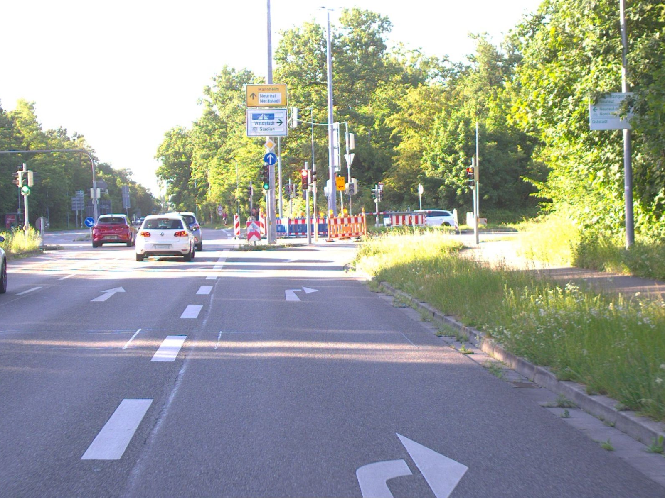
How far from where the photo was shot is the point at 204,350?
642 inches

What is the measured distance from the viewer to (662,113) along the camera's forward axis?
28.5m

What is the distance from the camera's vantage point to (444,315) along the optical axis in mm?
20855

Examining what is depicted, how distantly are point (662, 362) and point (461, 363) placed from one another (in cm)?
380

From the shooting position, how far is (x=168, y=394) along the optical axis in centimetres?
1233

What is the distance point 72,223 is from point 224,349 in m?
46.0

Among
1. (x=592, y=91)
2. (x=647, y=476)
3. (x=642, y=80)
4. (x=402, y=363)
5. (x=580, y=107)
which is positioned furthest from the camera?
(x=580, y=107)

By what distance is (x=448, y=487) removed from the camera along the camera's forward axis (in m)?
8.21

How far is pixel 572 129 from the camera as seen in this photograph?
3124 centimetres

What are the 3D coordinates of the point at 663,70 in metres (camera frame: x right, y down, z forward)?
(6.56, -3.52, 28.33)

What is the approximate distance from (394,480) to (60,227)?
5339 centimetres

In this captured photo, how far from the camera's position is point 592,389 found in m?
11.9

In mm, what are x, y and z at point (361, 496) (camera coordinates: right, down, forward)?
(160, 1374, 7951)

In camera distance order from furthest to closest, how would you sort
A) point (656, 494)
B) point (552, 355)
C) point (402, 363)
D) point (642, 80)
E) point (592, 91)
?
1. point (592, 91)
2. point (642, 80)
3. point (402, 363)
4. point (552, 355)
5. point (656, 494)

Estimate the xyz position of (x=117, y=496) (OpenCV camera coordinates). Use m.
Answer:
(-1.19, 1.36, 7.87)

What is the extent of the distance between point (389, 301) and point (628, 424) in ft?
48.3

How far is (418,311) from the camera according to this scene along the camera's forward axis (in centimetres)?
2288

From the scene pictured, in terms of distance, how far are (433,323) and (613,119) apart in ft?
33.7

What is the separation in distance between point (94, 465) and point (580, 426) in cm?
376

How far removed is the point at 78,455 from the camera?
918 cm

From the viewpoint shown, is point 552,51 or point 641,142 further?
point 552,51

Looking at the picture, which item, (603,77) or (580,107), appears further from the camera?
(580,107)
